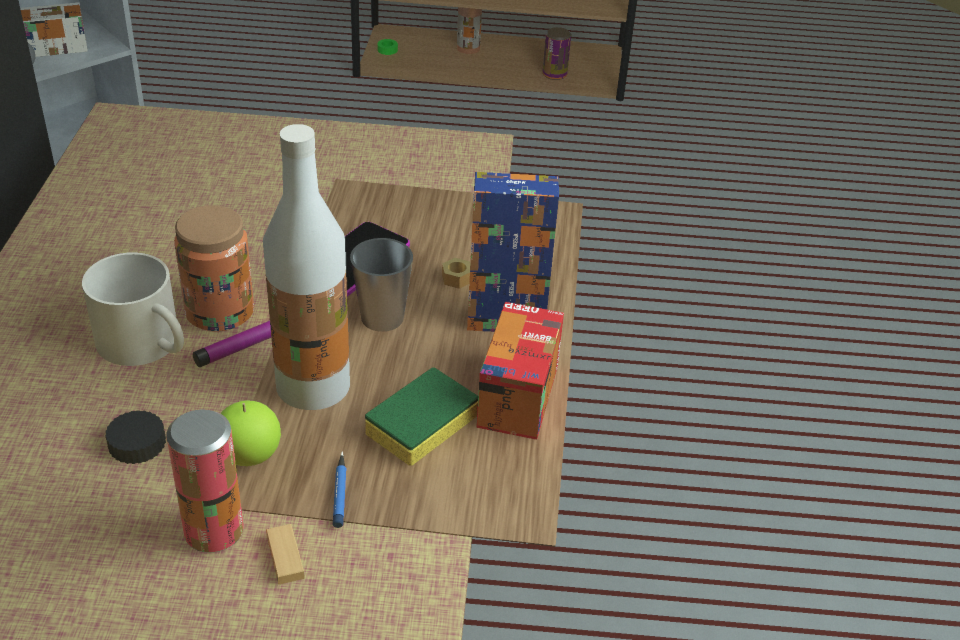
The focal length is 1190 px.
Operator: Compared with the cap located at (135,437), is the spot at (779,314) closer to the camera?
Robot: no
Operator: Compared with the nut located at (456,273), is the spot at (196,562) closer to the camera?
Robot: yes
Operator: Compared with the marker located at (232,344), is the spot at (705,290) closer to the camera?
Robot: no
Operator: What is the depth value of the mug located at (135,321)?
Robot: 121cm
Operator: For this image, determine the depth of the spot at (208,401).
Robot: 121cm
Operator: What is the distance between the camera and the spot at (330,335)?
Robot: 115cm
